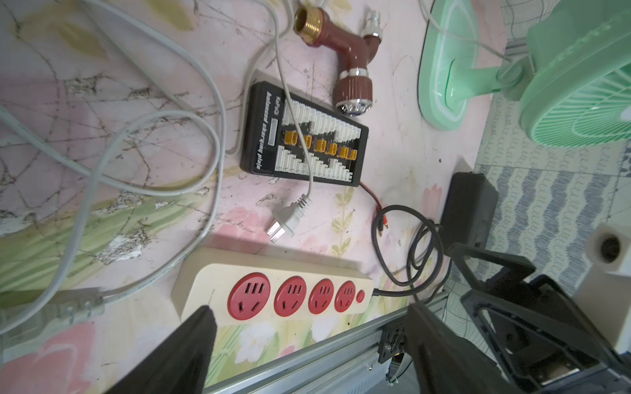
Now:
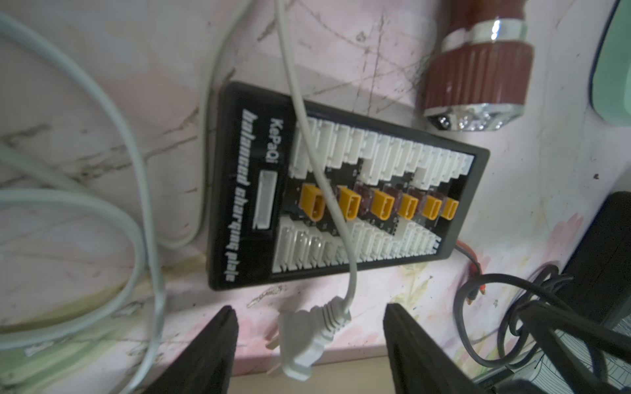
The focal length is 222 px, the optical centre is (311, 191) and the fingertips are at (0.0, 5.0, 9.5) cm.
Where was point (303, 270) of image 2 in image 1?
[288, 173]
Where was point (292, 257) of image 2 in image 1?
[283, 165]
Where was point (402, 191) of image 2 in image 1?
[330, 141]
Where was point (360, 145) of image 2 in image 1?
[309, 114]
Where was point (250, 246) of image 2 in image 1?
[267, 152]
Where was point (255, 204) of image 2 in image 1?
[269, 133]
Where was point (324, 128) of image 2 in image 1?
[295, 104]
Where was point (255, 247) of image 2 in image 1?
[268, 154]
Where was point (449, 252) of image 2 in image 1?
[358, 182]
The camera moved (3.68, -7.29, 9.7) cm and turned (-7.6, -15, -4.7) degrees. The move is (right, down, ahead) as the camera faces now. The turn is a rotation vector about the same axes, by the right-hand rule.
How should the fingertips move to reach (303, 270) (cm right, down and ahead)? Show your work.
In image 1: (288, 173)
Lens distortion: small
Without the rotation = (288, 173) rotated by (7.6, 15, 4.7) degrees = (350, 143)
Disparity in y = 143 - 270 = -127 px
Pixels from centre = 143 - 191 = -48 px
Depth = (focal length * move down - pixels from centre * move ahead) / disparity = (222 * (-7.29) - (-48) * 9.7) / (-127) = (-1618.38 - (-465.6)) / (-127) = -1152.78 / (-127) = 9.1 cm
Right of the camera ≈ -0.3 cm
Down from the camera ≈ 3.0 cm
Offset = (right, down, depth) - fingertips = (-0.3, 3.0, 9.1) - (0.0, 5.0, 9.5) = (-0.3, -2.0, -0.4) cm
If I closed now, would that point be between the fingertips? no
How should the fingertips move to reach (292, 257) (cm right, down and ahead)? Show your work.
In image 1: (283, 165)
Lens distortion: small
Without the rotation = (283, 165) rotated by (7.6, 15, 4.7) degrees = (345, 134)
Disparity in y = 134 - 257 = -123 px
Pixels from centre = 134 - 191 = -57 px
Depth = (focal length * move down - pixels from centre * move ahead) / disparity = (222 * (-7.29) - (-57) * 9.7) / (-123) = (-1618.38 - (-552.9)) / (-123) = -1065.48 / (-123) = 8.7 cm
Right of the camera ≈ -0.7 cm
Down from the camera ≈ 2.4 cm
Offset = (right, down, depth) - fingertips = (-0.7, 2.4, 8.7) - (0.0, 5.0, 9.5) = (-0.7, -2.6, -0.8) cm
If I closed now, would that point be between the fingertips? no
